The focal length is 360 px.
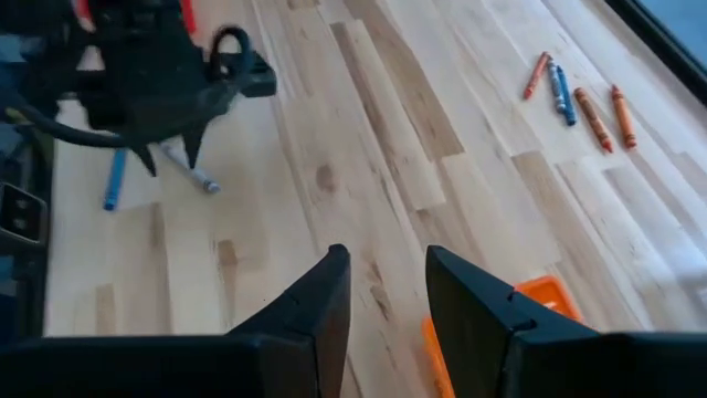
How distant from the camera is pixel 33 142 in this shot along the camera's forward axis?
0.35 m

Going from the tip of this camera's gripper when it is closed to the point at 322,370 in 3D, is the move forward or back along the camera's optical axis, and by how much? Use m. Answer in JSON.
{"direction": "back", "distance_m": 0.049}

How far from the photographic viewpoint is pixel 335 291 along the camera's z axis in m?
0.07

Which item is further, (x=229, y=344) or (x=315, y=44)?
(x=315, y=44)

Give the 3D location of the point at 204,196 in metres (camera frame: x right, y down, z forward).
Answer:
(-0.149, -0.002, 0.342)

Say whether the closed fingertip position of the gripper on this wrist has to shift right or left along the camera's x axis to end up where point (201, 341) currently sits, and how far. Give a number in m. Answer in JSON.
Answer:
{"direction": "left", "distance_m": 0.026}

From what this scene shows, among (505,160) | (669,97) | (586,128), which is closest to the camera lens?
(505,160)

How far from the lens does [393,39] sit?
1.497 ft

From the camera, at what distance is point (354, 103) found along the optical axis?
1.328 feet

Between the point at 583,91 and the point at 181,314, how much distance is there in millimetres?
496

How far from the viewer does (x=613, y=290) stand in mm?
325

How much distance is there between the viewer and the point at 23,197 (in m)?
0.29

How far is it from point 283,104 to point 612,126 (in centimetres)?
38.1

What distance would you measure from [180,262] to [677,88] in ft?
1.99

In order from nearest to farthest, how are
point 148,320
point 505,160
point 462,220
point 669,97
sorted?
point 148,320 < point 462,220 < point 505,160 < point 669,97

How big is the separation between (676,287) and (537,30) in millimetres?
351

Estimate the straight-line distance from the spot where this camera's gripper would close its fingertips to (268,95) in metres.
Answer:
0.24

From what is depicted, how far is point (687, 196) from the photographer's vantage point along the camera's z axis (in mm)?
376

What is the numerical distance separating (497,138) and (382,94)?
0.454ft

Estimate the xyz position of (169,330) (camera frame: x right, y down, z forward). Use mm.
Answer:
(-155, 106, 287)

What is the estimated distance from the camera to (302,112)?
0.40m

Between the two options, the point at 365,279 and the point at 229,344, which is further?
the point at 365,279

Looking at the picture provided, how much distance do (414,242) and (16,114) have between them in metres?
0.30

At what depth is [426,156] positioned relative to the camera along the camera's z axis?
1.244ft

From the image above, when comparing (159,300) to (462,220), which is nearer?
(159,300)

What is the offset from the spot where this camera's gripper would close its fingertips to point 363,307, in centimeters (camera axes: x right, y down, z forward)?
(-0.8, 7.5, 19.6)

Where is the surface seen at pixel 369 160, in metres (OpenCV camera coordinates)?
(0.009, -0.039, 0.372)
